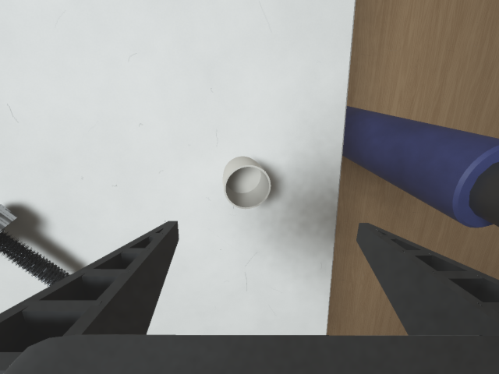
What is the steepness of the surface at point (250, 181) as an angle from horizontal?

approx. 0 deg

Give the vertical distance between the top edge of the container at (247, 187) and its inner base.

approx. 0.025 m

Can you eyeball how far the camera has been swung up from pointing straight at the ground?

approx. 25 deg

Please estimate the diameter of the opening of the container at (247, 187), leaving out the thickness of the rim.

approx. 0.033 m

